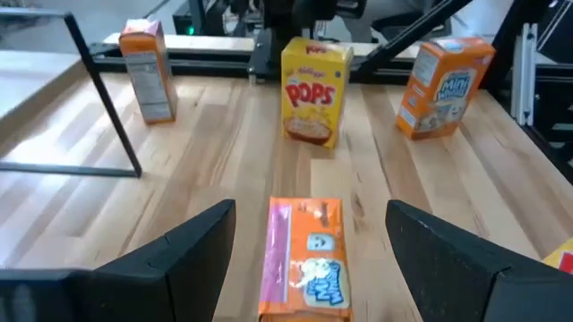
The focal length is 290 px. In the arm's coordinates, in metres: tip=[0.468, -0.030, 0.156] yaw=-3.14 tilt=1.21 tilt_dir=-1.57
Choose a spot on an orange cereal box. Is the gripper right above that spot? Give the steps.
Orange cereal box: at (305, 285)
Where the gripper would land: (309, 269)
Offset right in the image ≈ -0.002 m
Offset up in the image ≈ -0.007 m
Image right, in the arm's axes = (cos(yaw), sin(yaw)) = (cos(-3.14), sin(-3.14)) = (-1.000, -0.002)
Image up, in the arm's axes = (-sin(yaw), cos(yaw)) = (0.002, -1.000)
Move = offset right * image right + offset up * image up = -0.002 * (-1.000, -0.002) + (-0.007) * (0.002, -1.000) = (0.002, 0.007) m
New position = tip + move = (0.468, -0.030) + (0.002, 0.007) = (0.470, -0.023) m
Length of the move = sqrt(0.002^2 + 0.007^2) = 0.007 m
Lined up (within 0.02 m)? 0.007 < 0.02, so yes
